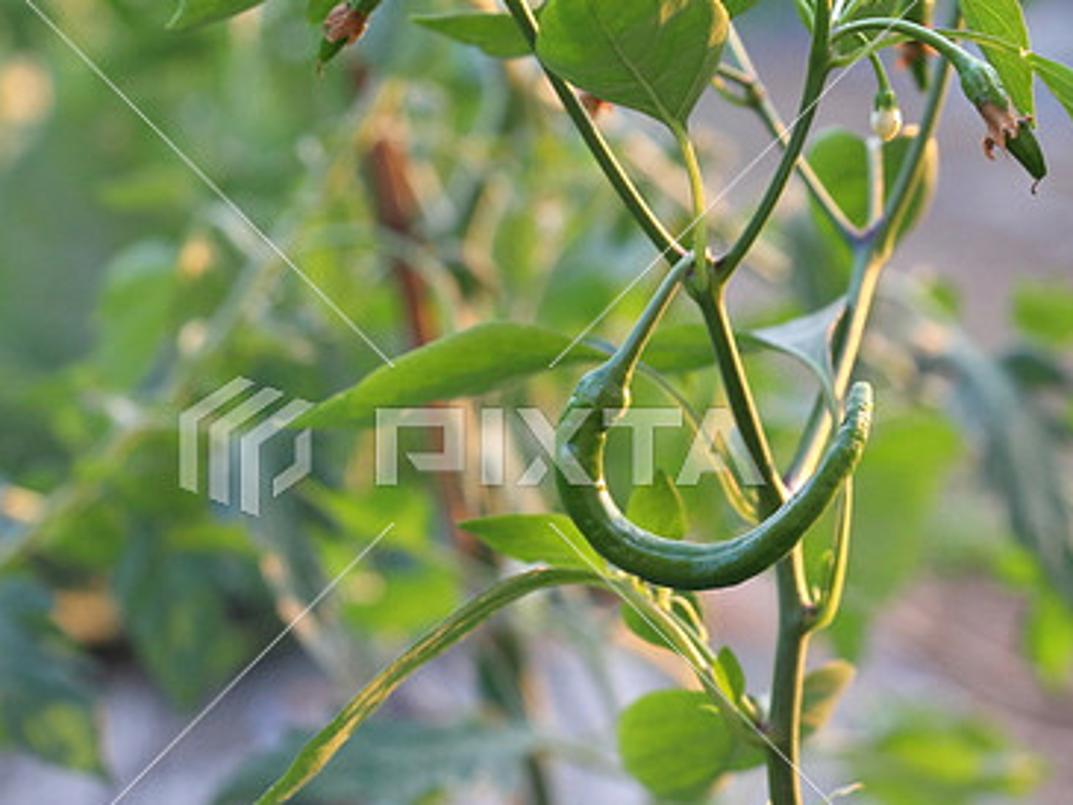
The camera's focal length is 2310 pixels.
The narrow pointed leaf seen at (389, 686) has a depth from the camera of 450 millimeters.
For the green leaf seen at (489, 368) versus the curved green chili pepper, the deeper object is the green leaf.
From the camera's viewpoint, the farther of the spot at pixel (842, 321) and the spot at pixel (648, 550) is the spot at pixel (842, 321).
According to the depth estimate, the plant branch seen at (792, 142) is 420 millimeters from the camera.
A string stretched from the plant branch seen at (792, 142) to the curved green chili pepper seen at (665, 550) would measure 79 millimeters.
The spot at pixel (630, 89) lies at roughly 439 millimeters from the camera.
